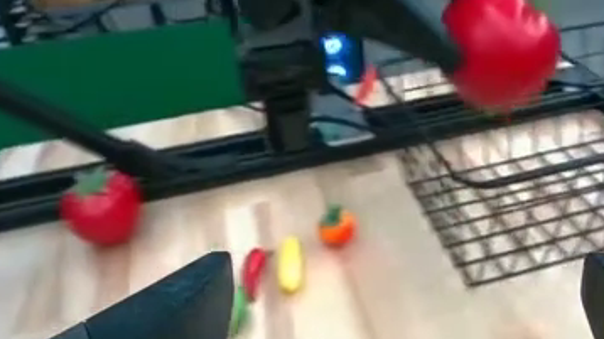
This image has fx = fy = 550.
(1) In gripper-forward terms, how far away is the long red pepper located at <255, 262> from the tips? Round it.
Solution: 13 inches forward.
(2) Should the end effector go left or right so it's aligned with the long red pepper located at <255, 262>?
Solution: Going by the photo, left.
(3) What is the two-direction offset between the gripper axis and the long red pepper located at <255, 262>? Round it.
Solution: Shift 4 inches left and 6 inches down.
